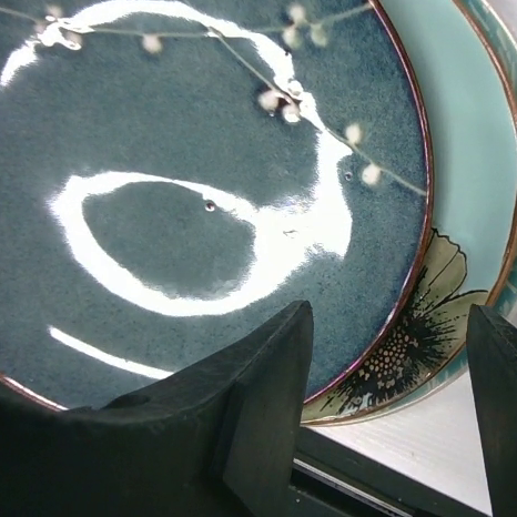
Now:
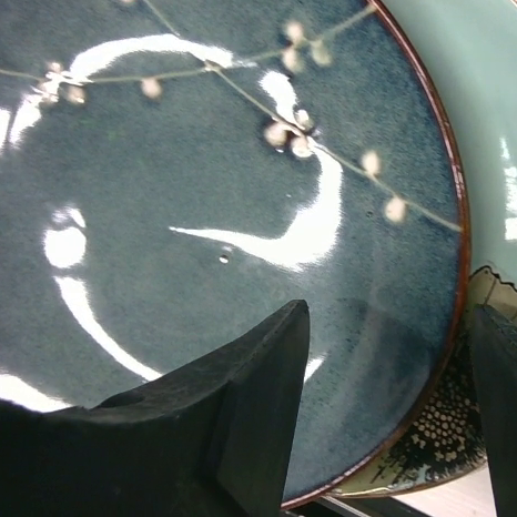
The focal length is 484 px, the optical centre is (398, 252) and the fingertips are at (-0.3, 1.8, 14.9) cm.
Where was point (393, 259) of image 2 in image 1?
[365, 216]
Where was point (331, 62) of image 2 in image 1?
[327, 44]
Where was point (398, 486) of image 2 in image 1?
[344, 413]
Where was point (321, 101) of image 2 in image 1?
[314, 76]
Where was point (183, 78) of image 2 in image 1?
[185, 39]
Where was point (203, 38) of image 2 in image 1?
[209, 6]
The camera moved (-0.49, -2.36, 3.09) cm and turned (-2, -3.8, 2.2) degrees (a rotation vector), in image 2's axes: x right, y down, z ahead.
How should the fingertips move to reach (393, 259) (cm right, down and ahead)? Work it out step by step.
Same point in image 1: (365, 216)
Lens distortion: small
Corrected for the turn = (365, 216) rotated by (2, 3.8, -2.2) degrees = (395, 200)
Parallax in y = 200 - 259 = -59 px
Pixels from centre = 200 - 252 = -52 px
Depth = (focal length * move down - pixels from centre * move ahead) / parallax = (484 * (-2.36) - (-52) * 3.09) / (-59) = (-1142.24 - (-160.68)) / (-59) = -981.56 / (-59) = 16.6 cm
Right of the camera = (x - centre x) * depth / focal length = (393 - 398) * 16.6 / 484 = -0.2 cm
Down from the camera = (y - centre y) * depth / focal length = (259 - 252) * 16.6 / 484 = 0.2 cm
Offset = (right, down, depth) - fingertips = (-0.2, 0.2, 16.6) - (-0.3, 1.8, 14.9) = (0.1, -1.6, 1.7) cm
Between the fingers? no
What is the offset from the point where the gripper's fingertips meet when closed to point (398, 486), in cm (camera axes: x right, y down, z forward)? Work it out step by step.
Same point in image 1: (344, 413)
Lens distortion: small
Corrected for the turn = (344, 413) rotated by (2, 3.8, -2.2) degrees = (383, 395)
Parallax in y = 395 - 486 = -91 px
Pixels from centre = 395 - 252 = 143 px
Depth = (focal length * move down - pixels from centre * move ahead) / parallax = (484 * (-2.36) - 143 * 3.09) / (-91) = (-1142.24 - 441.87) / (-91) = -1584.11 / (-91) = 17.4 cm
Right of the camera = (x - centre x) * depth / focal length = (398 - 398) * 17.4 / 484 = 0.0 cm
Down from the camera = (y - centre y) * depth / focal length = (486 - 252) * 17.4 / 484 = 8.4 cm
Offset = (right, down, depth) - fingertips = (0.0, 8.4, 17.4) - (-0.3, 1.8, 14.9) = (0.3, 6.6, 2.5) cm
Between the fingers? no
